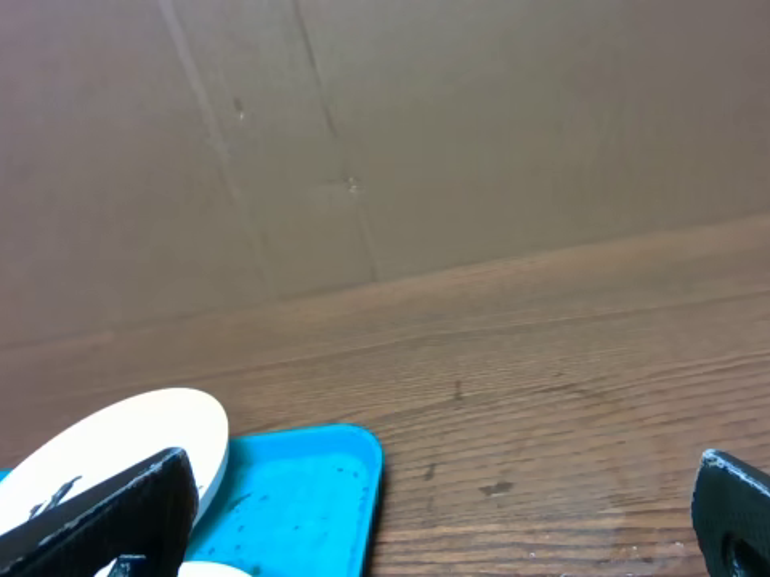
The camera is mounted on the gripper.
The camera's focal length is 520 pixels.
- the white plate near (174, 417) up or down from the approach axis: down
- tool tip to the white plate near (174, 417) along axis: 10 in
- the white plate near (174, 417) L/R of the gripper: left
